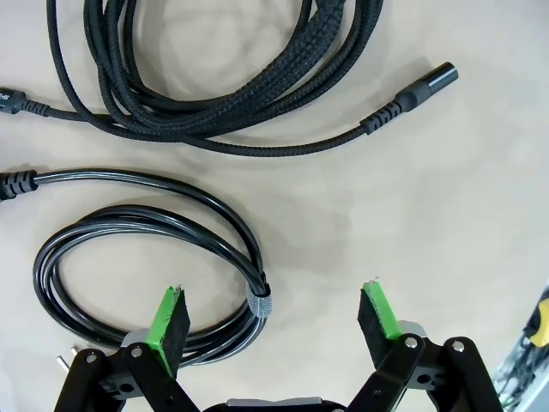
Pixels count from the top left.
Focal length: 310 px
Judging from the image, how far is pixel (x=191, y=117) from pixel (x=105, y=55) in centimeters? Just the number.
4.7
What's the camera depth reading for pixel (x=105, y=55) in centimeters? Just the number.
10.4
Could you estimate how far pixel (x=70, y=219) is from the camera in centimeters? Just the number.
14.9
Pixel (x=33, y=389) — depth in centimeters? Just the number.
20.8
